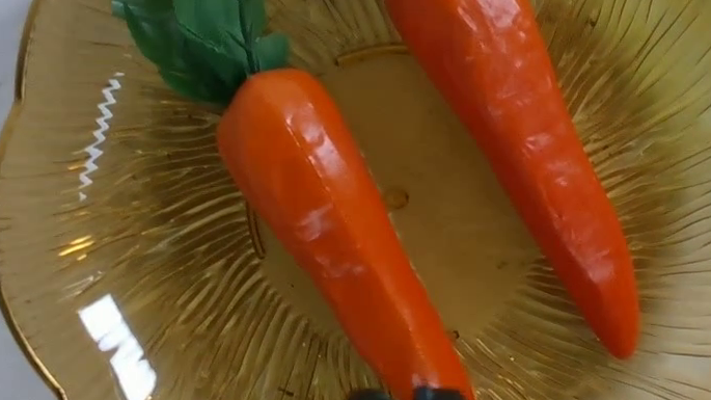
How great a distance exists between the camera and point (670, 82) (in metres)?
0.292

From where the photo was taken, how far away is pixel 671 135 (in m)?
0.297

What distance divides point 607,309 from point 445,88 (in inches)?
3.34

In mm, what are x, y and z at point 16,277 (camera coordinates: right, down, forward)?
(-105, 24, 294)

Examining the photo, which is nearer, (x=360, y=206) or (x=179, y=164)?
(x=360, y=206)

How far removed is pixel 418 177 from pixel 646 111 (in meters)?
0.077

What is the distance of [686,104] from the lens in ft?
0.956

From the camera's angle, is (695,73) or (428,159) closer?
(695,73)

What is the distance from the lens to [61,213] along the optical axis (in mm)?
304

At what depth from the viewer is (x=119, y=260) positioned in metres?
0.316

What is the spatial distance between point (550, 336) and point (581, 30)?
100 millimetres

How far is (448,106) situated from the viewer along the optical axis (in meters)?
0.318

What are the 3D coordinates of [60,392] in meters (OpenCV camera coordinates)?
(-0.091, 0.059, 0.292)

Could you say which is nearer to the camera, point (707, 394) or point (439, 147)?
point (707, 394)

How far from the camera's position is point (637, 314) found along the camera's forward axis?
295 mm

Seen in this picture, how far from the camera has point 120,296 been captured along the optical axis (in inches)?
12.36

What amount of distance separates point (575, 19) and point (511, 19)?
35 mm

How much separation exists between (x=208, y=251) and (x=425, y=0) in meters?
0.112

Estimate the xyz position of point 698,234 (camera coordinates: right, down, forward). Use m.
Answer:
(0.108, 0.011, 0.293)

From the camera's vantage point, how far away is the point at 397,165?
32.0cm

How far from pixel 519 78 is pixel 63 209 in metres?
0.150
